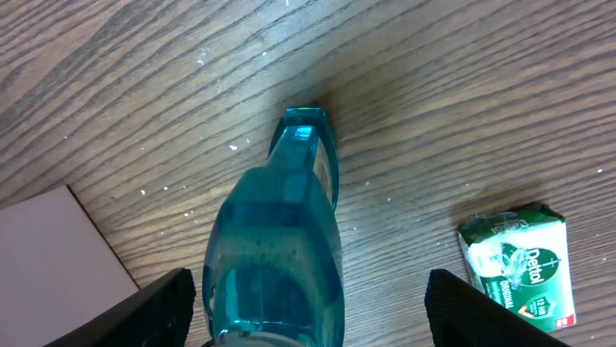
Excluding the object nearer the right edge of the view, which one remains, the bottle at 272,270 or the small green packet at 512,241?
the bottle
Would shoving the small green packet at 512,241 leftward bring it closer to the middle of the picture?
yes
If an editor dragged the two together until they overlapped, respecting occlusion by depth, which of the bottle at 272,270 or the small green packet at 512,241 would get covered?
the small green packet
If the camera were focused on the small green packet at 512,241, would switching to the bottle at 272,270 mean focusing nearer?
yes
